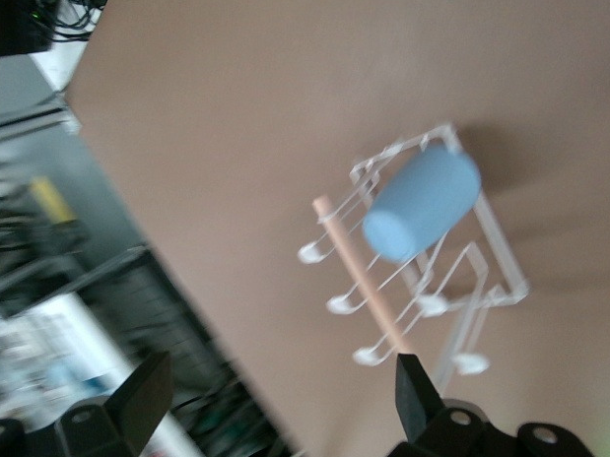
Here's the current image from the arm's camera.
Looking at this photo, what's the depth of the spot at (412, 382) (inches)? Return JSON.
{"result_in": 5.0}

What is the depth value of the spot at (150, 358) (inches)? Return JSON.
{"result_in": 5.5}

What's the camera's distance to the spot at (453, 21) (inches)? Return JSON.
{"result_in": 14.4}

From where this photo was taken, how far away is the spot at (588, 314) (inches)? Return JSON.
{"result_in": 17.0}

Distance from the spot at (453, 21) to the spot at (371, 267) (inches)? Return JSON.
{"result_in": 13.3}

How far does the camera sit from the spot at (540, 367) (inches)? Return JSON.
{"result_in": 19.7}

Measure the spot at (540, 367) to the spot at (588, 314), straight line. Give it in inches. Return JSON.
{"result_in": 4.4}

